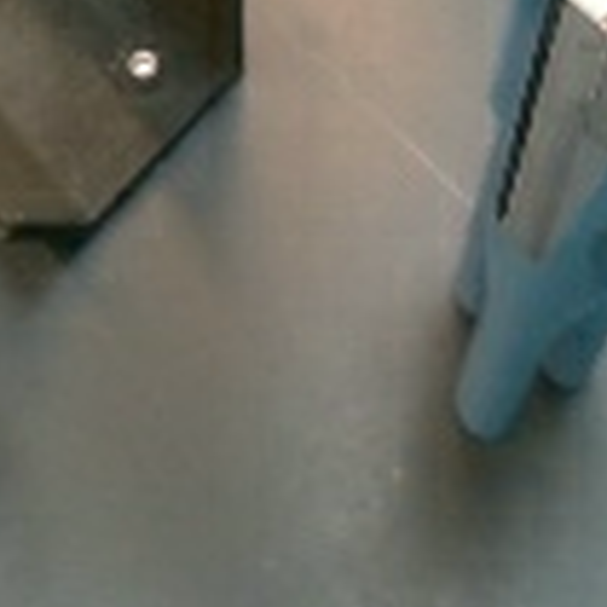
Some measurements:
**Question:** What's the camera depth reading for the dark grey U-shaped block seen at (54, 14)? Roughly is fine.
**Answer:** Depth: 34 cm.

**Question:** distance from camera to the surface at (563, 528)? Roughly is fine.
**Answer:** 29 cm.

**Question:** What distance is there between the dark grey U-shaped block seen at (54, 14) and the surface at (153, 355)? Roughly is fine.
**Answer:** Close to 11 cm.

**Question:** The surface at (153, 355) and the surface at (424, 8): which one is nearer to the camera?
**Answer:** the surface at (153, 355)

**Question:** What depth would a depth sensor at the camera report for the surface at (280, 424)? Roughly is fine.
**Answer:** About 29 cm from the camera.

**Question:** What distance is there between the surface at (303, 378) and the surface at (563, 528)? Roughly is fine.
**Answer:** Approximately 9 cm.

